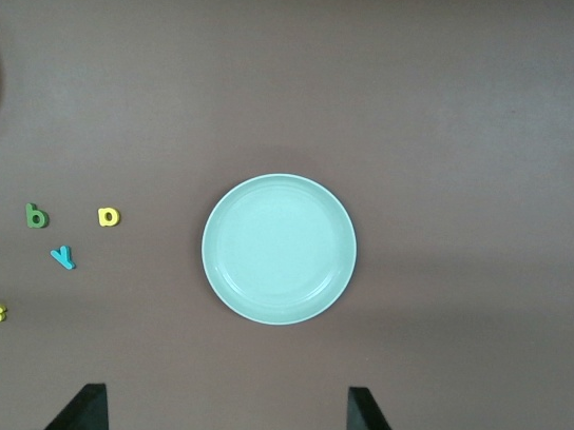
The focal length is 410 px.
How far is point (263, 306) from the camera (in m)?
0.56
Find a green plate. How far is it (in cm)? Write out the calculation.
Location: (280, 239)
Edge pixels: (202, 249), (356, 249)
Span in the image = 356 - 202 = 154 px
True span ≈ 19.8 cm
Distance = focal length * true span / span in the image = 410 * 19.8 / 154 = 52.7 cm
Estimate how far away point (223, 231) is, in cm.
53.6
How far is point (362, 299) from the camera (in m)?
0.56
